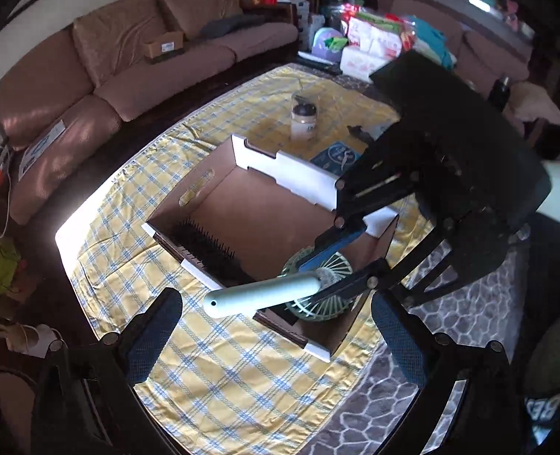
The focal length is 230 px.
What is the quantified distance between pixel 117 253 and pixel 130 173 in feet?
0.583

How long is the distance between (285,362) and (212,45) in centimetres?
126.6

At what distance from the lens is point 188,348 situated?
23.1 cm

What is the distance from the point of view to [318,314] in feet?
0.739

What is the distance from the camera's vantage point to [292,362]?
8.89 inches

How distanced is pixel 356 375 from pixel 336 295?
151mm

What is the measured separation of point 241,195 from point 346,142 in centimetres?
23.1

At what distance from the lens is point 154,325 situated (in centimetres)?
7.9

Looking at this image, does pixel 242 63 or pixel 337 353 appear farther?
pixel 242 63

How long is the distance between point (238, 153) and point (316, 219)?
0.150m

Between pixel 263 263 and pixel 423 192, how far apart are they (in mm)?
209

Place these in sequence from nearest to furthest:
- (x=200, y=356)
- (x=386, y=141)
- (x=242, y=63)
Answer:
(x=386, y=141), (x=200, y=356), (x=242, y=63)

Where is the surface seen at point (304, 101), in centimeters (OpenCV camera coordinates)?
(4.1, -20.6, 33.1)

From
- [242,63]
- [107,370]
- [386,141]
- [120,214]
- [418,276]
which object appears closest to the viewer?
[107,370]

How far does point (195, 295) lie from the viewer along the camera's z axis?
0.265m

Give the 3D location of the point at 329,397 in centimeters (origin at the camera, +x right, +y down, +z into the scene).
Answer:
(5.8, 19.5, 20.3)

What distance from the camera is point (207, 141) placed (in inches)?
16.08

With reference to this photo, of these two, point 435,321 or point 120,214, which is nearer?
point 435,321

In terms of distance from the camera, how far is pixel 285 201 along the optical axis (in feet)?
1.079

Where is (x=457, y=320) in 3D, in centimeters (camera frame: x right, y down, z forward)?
(26.2, 13.7, 23.6)

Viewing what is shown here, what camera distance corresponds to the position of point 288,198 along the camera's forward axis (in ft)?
1.085

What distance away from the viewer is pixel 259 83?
1.744 feet
